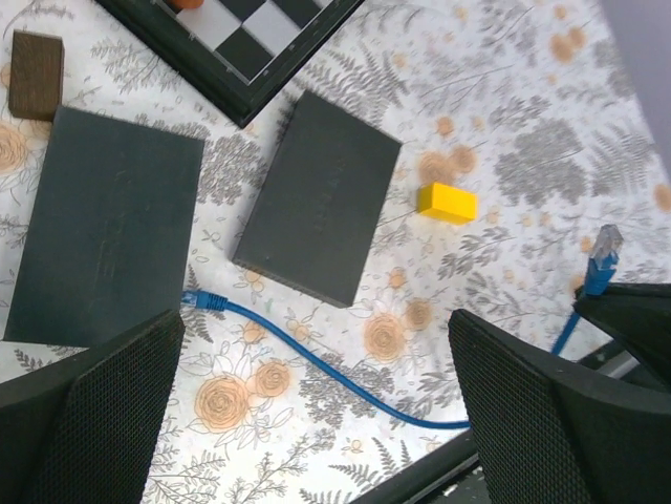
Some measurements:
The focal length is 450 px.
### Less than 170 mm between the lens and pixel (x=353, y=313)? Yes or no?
no

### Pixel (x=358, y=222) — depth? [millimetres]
Looks like 376 mm.

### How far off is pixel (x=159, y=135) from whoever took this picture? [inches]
That's 13 in.

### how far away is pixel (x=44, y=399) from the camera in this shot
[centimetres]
7 cm from the camera.

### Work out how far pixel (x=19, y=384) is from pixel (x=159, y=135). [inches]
11 in or so.

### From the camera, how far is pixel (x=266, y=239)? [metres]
0.34 m.

